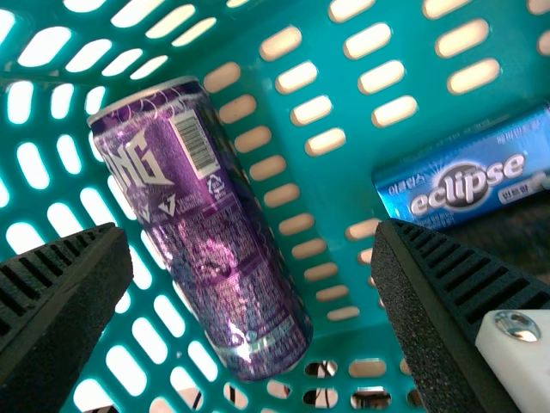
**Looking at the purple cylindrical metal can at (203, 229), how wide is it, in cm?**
About 5.2 centimetres.

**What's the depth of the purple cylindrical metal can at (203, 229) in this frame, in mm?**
About 147 millimetres.

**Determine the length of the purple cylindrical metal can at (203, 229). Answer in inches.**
About 5.8 inches.

